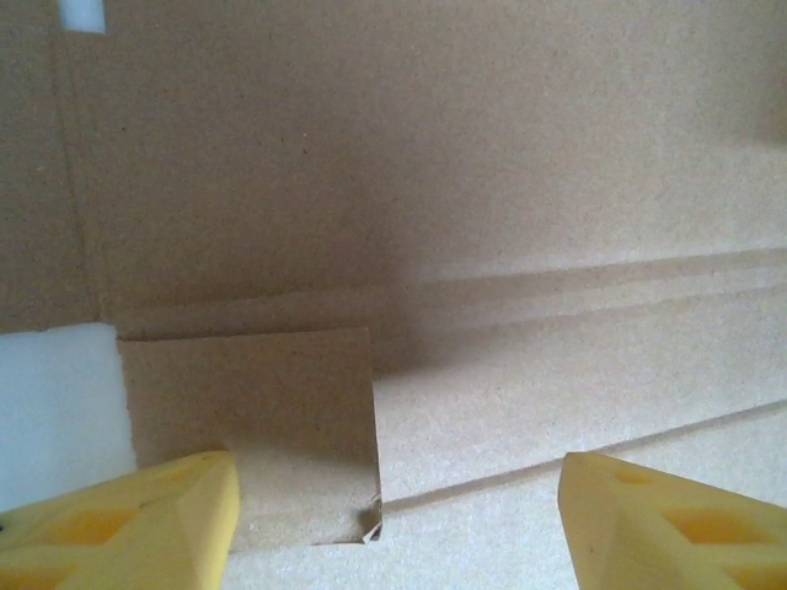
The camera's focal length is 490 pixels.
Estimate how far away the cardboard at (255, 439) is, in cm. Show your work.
Physical span ≈ 4.7 cm
Opposite edges: (135, 448), (374, 431)
Span in pixels = √((374 - 135)² + (448 - 431)²) = 240 px
Depth = focal length · physical span / span in pixels = 490 · 4.7 / 240 = 9.6 cm
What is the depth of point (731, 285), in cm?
15.0
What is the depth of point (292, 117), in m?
0.097
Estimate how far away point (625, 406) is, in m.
0.142
